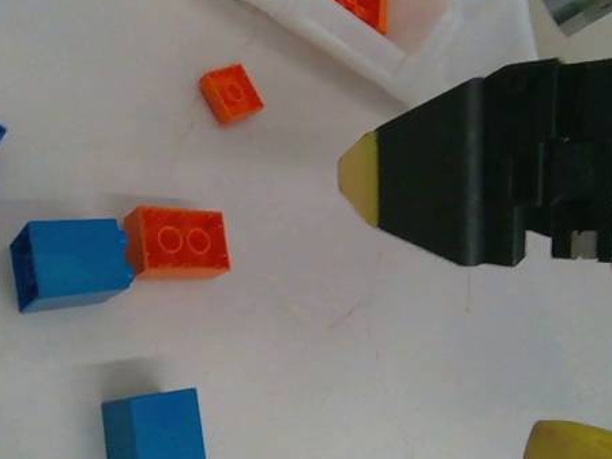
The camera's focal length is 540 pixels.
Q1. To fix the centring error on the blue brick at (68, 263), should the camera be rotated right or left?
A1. Left.

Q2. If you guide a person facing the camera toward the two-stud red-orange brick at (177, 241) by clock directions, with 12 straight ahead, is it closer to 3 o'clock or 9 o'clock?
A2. 3 o'clock.

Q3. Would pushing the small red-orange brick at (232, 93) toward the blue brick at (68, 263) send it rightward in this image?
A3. No.

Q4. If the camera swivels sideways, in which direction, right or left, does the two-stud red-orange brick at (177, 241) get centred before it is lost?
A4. Left.

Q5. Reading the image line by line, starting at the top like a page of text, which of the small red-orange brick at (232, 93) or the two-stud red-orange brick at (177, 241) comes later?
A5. The two-stud red-orange brick.

